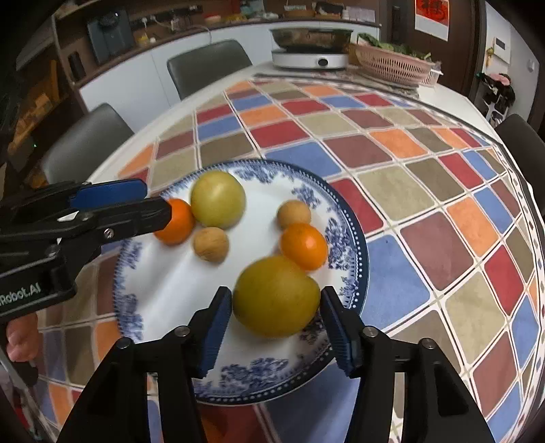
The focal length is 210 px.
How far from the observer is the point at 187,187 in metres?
0.204

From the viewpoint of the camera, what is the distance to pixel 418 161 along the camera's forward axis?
21.1 cm

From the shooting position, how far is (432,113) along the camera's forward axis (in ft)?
0.987

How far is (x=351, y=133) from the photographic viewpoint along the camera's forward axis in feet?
0.822

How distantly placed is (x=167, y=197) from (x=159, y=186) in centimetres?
5.0

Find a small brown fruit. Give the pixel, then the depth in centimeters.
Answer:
(211, 245), 14.5 centimeters

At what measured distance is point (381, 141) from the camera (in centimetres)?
23.8

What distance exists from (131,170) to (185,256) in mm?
223

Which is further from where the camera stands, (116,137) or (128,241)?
(116,137)

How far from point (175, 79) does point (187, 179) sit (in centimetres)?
61.9

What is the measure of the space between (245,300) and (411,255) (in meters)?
0.137

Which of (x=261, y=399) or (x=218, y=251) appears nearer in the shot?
(x=261, y=399)

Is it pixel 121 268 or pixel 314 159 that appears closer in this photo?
pixel 121 268

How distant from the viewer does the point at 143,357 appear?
58 millimetres

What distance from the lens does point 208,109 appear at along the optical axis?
355 mm

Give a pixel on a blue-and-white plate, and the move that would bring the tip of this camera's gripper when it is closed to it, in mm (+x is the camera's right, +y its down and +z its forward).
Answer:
(238, 378), offset (-24, 52, -23)

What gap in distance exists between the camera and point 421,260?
14.4 centimetres

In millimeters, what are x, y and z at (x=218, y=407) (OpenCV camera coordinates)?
(-39, 116, 102)

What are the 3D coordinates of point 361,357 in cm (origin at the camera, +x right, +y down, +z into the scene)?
(3.2, 4.5, 6.4)
